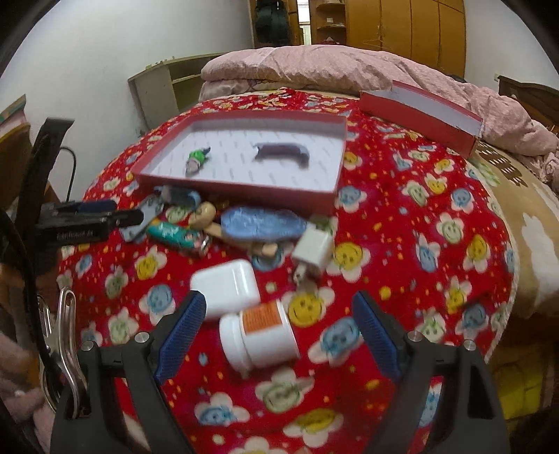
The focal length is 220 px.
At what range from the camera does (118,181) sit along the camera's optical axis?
30.3 centimetres

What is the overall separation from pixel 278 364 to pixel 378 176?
0.219m

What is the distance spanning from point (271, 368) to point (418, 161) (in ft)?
1.021

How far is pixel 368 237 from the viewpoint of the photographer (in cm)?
19.1

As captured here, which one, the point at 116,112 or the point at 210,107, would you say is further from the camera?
the point at 116,112

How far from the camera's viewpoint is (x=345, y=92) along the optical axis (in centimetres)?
63.6

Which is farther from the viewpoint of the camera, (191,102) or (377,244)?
(191,102)

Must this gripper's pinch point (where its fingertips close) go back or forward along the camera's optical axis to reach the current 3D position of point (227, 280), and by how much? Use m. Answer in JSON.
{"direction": "forward", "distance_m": 0.032}

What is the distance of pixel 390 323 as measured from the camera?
78 millimetres

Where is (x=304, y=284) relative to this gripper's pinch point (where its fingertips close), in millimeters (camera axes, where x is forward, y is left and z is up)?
(45, -19, -5)

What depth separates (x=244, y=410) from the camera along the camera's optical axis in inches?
4.57

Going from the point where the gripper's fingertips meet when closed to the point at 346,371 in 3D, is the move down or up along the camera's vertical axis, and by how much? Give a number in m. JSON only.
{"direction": "down", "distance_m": 0.058}

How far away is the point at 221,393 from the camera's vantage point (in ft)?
0.407

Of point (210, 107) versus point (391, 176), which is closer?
point (391, 176)

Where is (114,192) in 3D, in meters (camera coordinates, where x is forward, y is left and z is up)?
(0.284, 0.284, 0.071)

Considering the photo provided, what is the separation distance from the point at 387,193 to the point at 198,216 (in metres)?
0.206

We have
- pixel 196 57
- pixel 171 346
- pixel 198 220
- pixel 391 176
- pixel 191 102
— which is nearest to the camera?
pixel 171 346

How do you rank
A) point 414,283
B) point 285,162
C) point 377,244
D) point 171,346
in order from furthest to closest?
point 285,162, point 377,244, point 414,283, point 171,346

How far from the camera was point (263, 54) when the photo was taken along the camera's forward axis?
2.314 feet

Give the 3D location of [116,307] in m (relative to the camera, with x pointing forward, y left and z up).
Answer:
(0.168, 0.172, -0.076)

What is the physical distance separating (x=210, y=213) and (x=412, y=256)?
0.628ft

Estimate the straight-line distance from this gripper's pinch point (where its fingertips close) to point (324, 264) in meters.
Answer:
0.053

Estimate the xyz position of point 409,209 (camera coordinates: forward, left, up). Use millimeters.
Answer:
(184, -128, 24)

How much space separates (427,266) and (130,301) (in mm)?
288

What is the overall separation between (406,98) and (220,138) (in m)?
0.498

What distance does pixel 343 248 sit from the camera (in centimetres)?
19.0

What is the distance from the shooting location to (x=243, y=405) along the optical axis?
11.8cm
